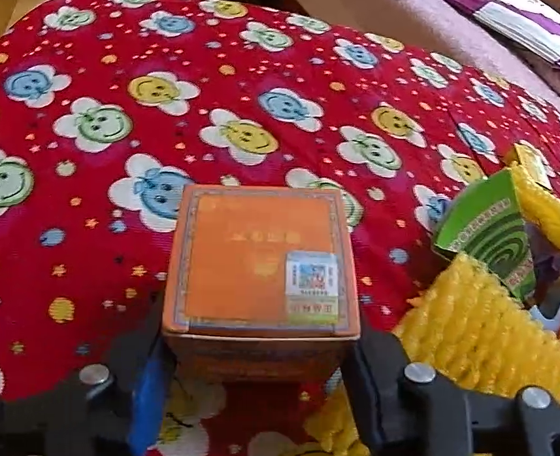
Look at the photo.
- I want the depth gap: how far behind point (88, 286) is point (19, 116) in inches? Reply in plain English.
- Approximately 1.4 in.
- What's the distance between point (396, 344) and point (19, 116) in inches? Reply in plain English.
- 7.6 in or so.
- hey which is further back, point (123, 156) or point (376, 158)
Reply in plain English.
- I think point (376, 158).
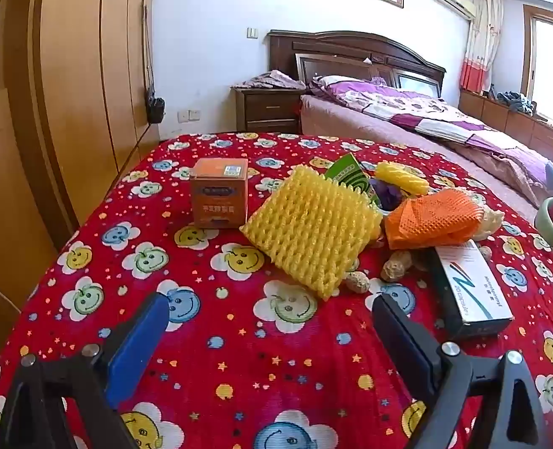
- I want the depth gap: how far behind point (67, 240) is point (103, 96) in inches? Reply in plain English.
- Approximately 7.6 in.
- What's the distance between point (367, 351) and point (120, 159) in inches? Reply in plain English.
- 39.7 in or so.
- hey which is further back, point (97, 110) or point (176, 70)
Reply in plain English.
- I think point (176, 70).
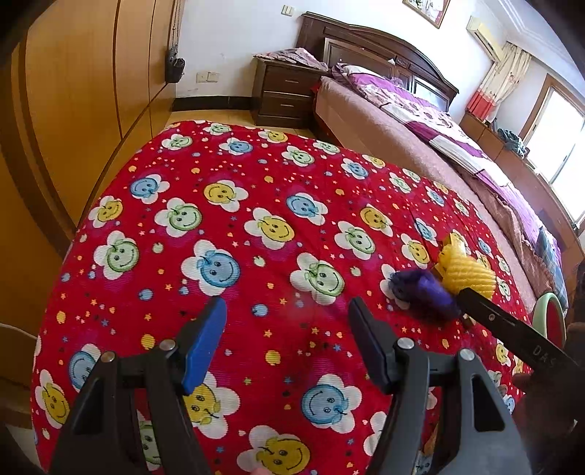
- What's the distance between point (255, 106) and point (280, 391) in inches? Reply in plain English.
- 69.5 in or so.
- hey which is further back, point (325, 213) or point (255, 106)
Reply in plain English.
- I think point (255, 106).
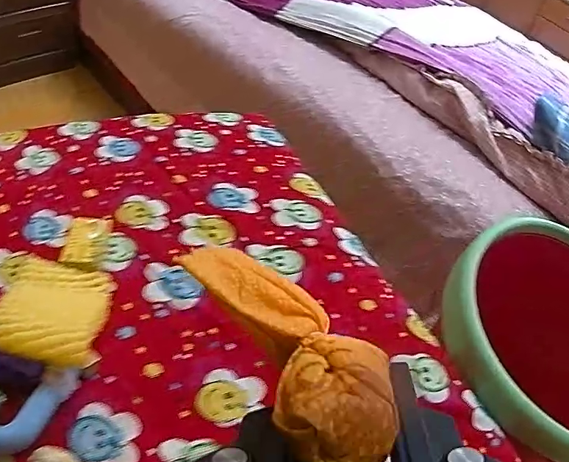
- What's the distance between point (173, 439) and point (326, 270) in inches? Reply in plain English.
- 6.3 in or so.
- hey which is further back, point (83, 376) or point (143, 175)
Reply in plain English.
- I think point (143, 175).
